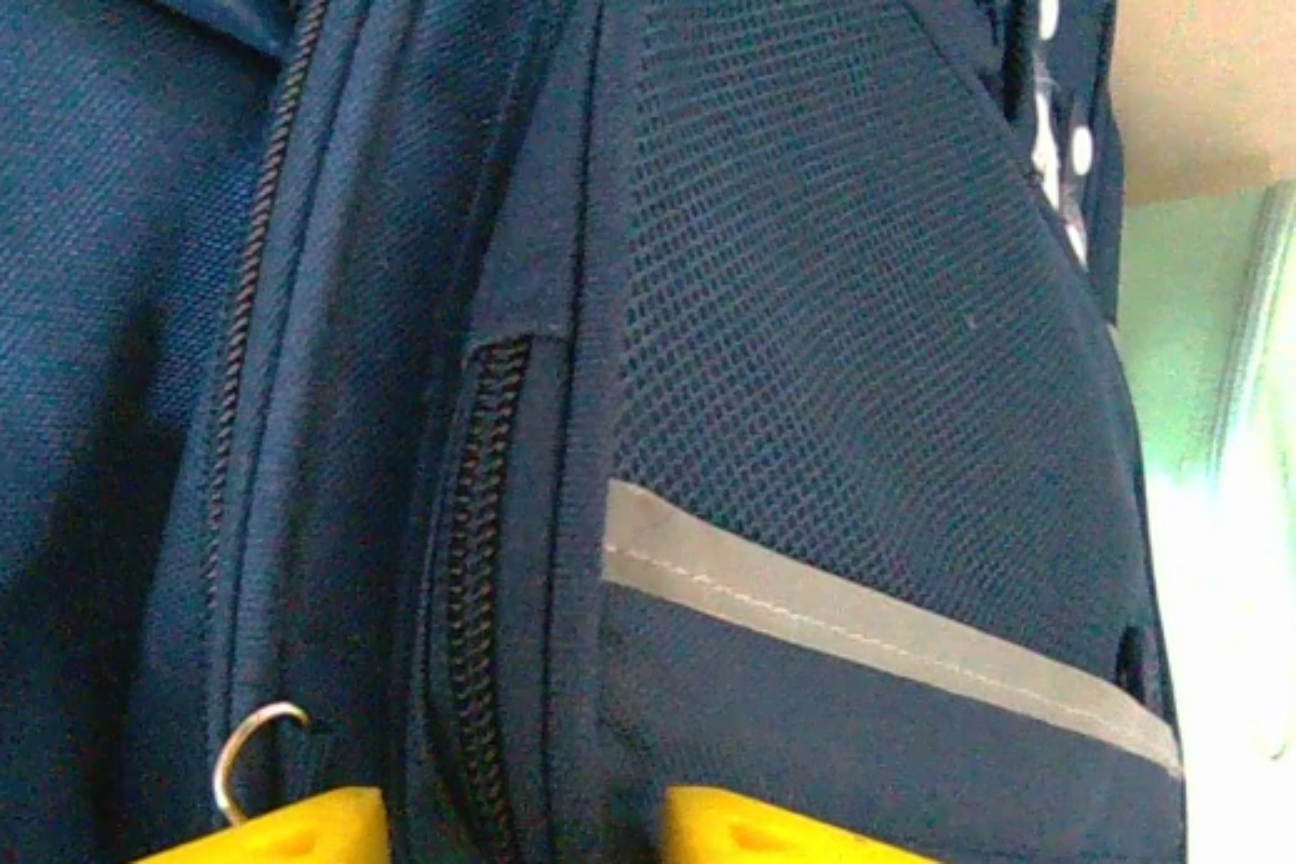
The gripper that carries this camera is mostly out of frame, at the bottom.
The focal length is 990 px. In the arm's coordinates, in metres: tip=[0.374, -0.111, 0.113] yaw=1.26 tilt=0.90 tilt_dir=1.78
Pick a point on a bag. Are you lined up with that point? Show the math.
Bag: pixel (570, 375)
Going straight down, the gripper lands at: (517, 835)
Error right in the picture: about 0.011 m
Error up in the picture: about 0.044 m
Picture right, in the arm's axes = (cos(yaw), sin(yaw)) = (cos(1.26), sin(1.26)) = (0.306, 0.952)
Picture up, in the arm's axes = (-sin(yaw), cos(yaw)) = (-0.952, 0.306)
Move = error right * picture right + error up * picture up = 0.011 * (0.306, 0.952) + 0.044 * (-0.952, 0.306) = (-0.039, 0.024) m
Target = tip + move = (0.374, -0.111) + (-0.039, 0.024) = (0.335, -0.087) m
Distance to move = sqrt((-0.039)^2 + 0.024^2) = 0.046 m
Lined up (within 0.02 m)? 0.046 >= 0.02, so no
